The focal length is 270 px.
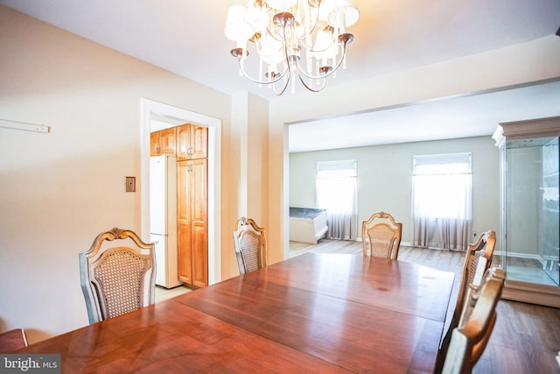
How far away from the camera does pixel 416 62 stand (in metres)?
2.46

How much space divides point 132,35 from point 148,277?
177cm

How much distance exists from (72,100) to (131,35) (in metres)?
0.66

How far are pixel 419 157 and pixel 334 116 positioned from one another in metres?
4.18

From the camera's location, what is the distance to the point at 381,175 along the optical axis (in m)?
6.85

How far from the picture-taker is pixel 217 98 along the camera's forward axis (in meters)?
3.21

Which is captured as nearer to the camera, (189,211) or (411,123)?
(189,211)

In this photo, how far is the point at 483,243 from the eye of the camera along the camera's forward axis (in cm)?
135

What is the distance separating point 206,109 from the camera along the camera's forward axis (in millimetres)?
3078

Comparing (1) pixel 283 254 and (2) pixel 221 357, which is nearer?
(2) pixel 221 357

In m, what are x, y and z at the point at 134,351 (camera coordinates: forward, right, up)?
(0.92, -0.49, -0.56)

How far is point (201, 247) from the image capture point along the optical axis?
3.47 metres

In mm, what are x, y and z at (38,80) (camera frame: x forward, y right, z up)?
(1868, -1665, 735)

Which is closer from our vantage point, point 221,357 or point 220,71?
point 221,357

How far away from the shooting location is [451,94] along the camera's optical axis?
2412mm

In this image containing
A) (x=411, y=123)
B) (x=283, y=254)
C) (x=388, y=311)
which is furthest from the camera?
(x=411, y=123)

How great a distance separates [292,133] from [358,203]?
285cm

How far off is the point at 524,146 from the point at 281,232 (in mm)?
3357

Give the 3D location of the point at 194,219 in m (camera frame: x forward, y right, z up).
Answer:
(3.56, -1.12, -0.42)

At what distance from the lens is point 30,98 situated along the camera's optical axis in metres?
1.83

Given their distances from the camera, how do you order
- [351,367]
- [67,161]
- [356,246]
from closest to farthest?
[351,367], [67,161], [356,246]

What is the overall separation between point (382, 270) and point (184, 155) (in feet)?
9.43

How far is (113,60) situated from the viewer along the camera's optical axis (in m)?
2.26
